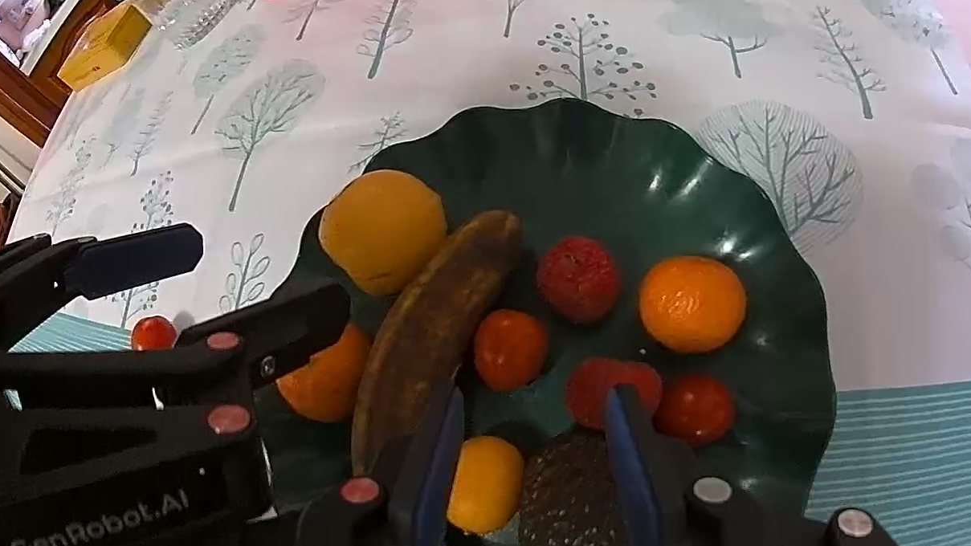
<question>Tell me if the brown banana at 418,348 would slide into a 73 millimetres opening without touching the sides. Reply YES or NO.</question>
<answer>YES</answer>
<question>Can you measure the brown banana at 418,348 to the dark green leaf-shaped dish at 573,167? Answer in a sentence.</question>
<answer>In the real scene, the brown banana at 418,348 and the dark green leaf-shaped dish at 573,167 are separated by 10.4 centimetres, point to point.</answer>
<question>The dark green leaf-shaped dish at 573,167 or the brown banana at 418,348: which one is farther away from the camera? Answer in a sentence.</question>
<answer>Of the dark green leaf-shaped dish at 573,167 and the brown banana at 418,348, the one with the larger depth is the dark green leaf-shaped dish.</answer>
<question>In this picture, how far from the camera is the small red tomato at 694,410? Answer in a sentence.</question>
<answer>From the lens, the small red tomato at 694,410 is about 15.8 centimetres away.</answer>
